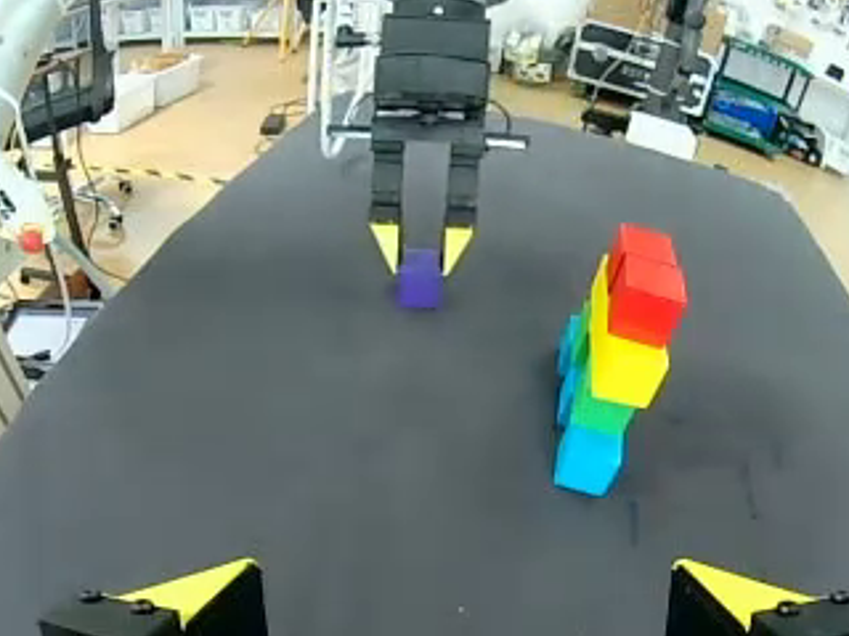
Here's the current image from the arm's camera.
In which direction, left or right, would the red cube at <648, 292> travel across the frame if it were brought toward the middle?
left
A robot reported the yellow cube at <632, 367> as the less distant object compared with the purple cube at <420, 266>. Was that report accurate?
yes
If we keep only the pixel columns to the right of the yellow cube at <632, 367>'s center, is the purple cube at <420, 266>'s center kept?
no
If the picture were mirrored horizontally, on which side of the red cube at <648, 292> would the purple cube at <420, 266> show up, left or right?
right
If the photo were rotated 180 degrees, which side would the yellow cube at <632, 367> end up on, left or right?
left
